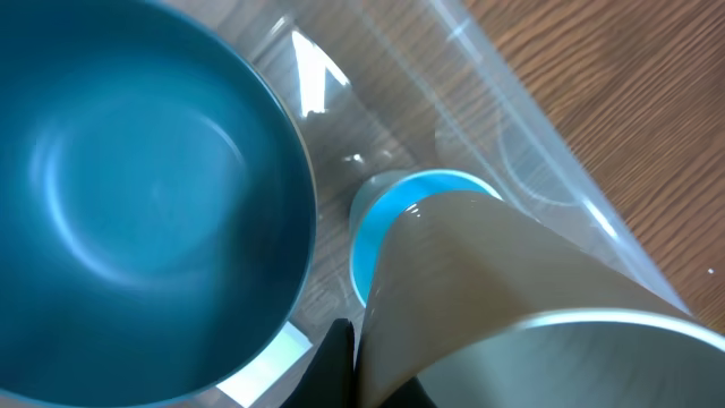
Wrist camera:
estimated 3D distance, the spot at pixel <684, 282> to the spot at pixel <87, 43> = 0.422 m
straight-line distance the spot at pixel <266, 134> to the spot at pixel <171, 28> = 0.058 m
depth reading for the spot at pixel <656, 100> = 0.259 m
